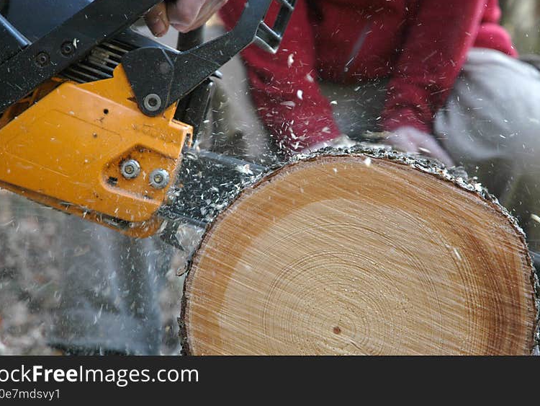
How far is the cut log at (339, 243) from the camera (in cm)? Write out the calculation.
Endpoints: (186, 274), (535, 272)
Actual size ≈ 30.7 cm
Apparent size = √((535 - 186)² + (274 - 272)²) = 349 px
Focal length ≈ 2200 px
Distance = focal length × actual size / apparent size = 2200 × 30.7 / 349 = 193.5 cm
